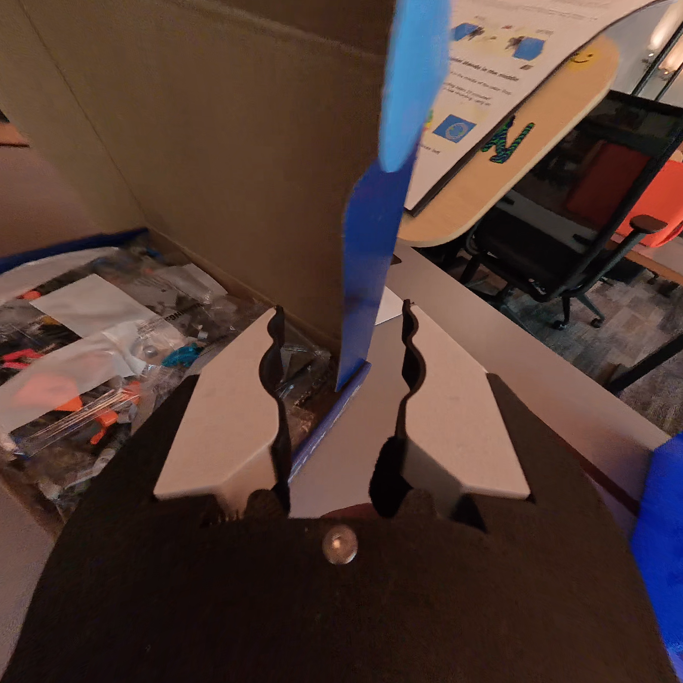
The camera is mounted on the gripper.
Of the point at (652, 256) and the point at (402, 58), which has the smaller depth?
=> the point at (402, 58)
Report the depth difference of the point at (381, 343) with respect to the point at (259, 66). Answer in centimeters.
=> 26 cm
Compute the depth of the point at (238, 603) in camera coordinates. Answer in centimeters.
=> 4 cm
Depth reading at the point at (631, 375) in centimeters?
=> 153 cm
Between the point at (381, 343) and the point at (402, 58), how far is it in centimeters?
=> 34 cm
